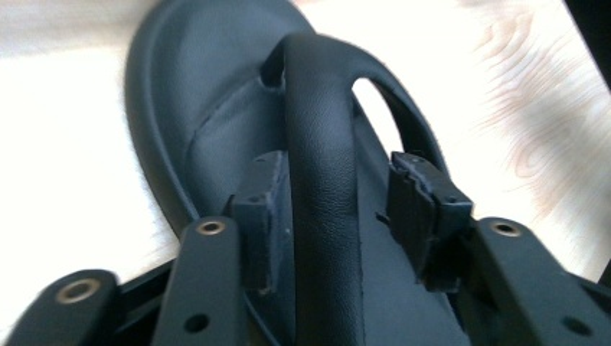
Which sits in front relative to the camera, pixel 349,212 or pixel 437,147? -> Pixel 349,212.
What is the depth value of pixel 245,23? -> 15.6 centimetres.
Pixel 335,307 to pixel 430,205, how far? -> 5.3 centimetres.
What's the length of the vector from pixel 245,23 to pixel 307,254? -> 11.7 centimetres.
What is the direct line distance between pixel 349,212 and pixel 437,147? -> 5.5 centimetres.
the depth at pixel 430,205? -> 8.0 centimetres.
How far away from the viewer does pixel 307,254 sit? -> 11.1 centimetres.
How far is pixel 120,35 from where the picture was taken? -> 14.5 centimetres.
